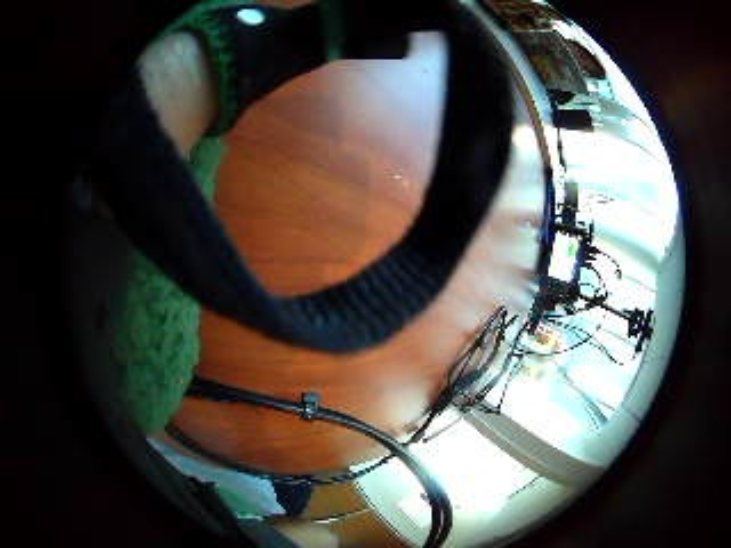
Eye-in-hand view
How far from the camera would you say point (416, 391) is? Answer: Around 133 millimetres.
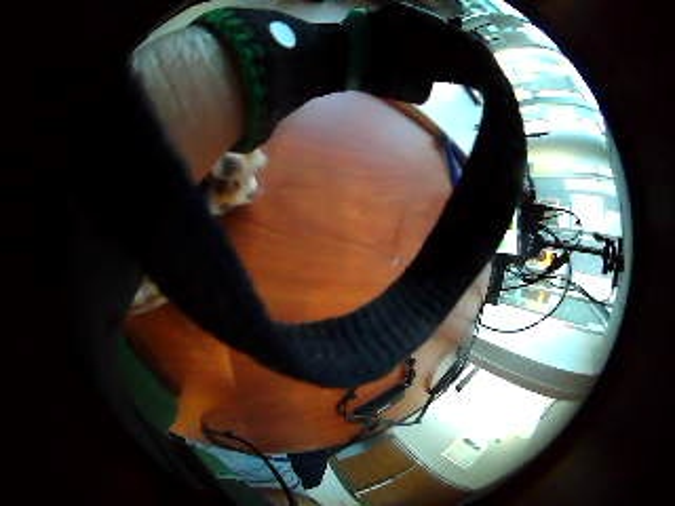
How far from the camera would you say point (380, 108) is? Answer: Around 146 millimetres.
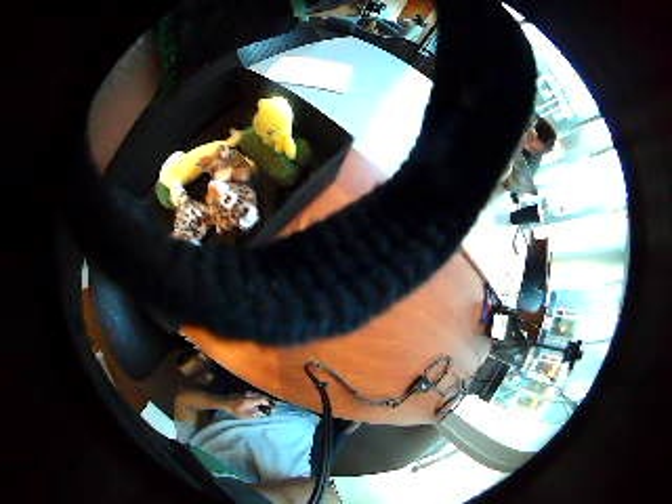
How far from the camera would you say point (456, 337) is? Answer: Around 395 millimetres.
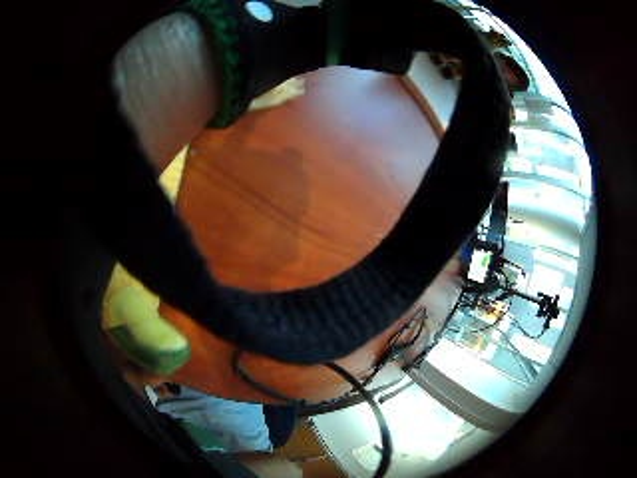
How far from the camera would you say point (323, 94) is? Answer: Around 108 millimetres.
